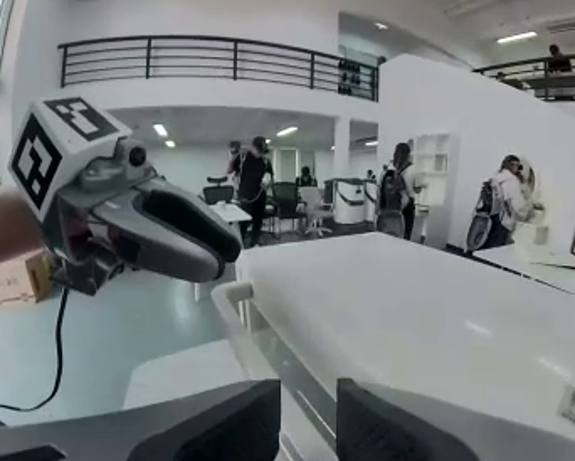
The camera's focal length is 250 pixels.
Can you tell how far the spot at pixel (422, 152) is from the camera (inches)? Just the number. 157.9
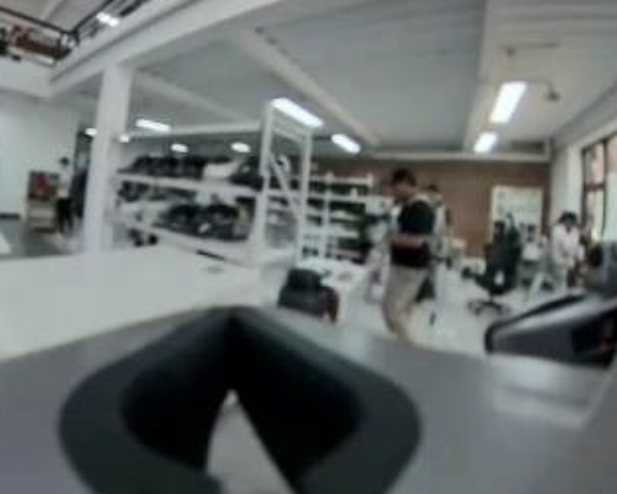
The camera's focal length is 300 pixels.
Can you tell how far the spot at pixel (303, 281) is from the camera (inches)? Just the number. 31.5
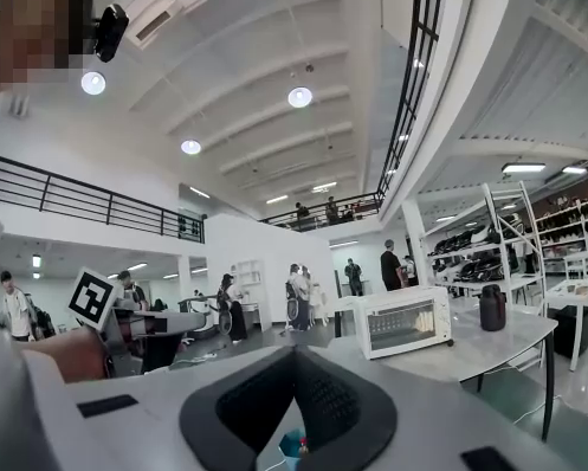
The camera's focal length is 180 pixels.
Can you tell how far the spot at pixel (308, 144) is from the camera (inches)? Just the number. 262.9
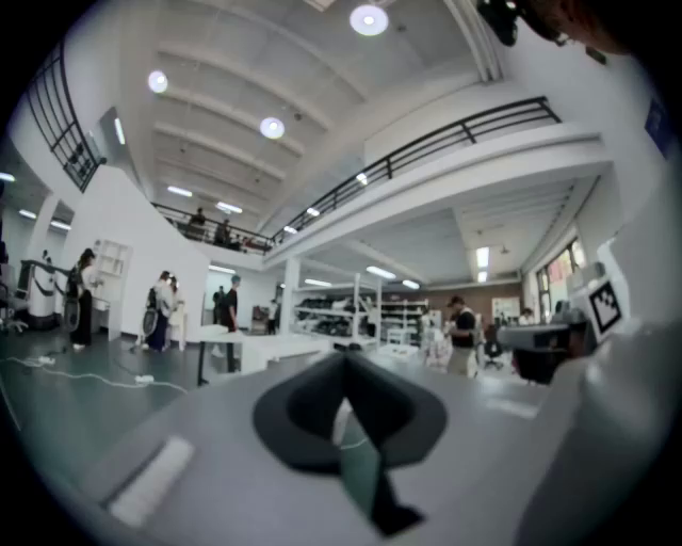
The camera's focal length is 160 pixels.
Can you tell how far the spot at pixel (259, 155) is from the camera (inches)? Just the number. 186.0
